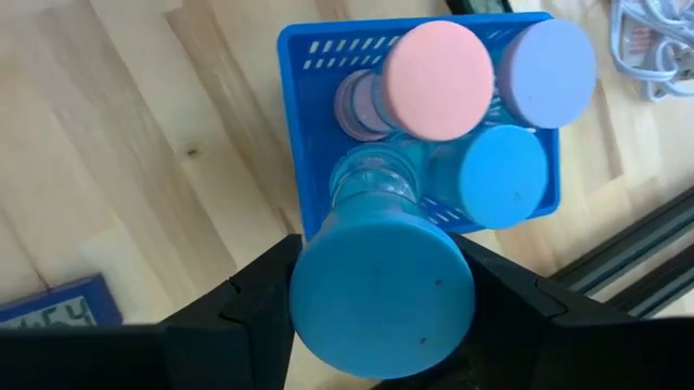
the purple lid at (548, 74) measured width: 5 centimetres
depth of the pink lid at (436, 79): 13 centimetres
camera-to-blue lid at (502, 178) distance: 14 centimetres
